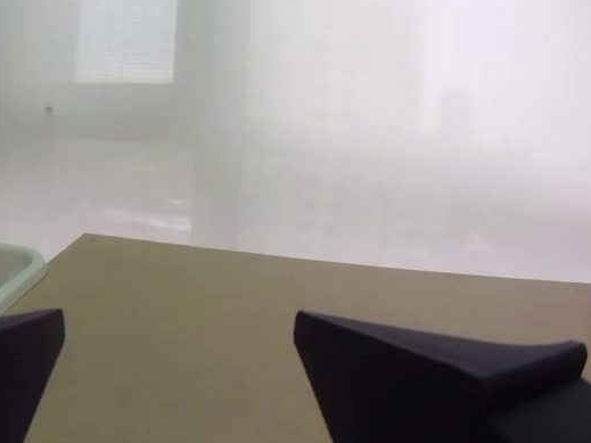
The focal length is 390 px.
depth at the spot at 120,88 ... 60 centimetres.
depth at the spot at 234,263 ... 46 centimetres.
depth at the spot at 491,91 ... 67 centimetres.
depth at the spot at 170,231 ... 68 centimetres.
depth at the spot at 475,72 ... 65 centimetres.
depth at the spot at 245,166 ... 66 centimetres.
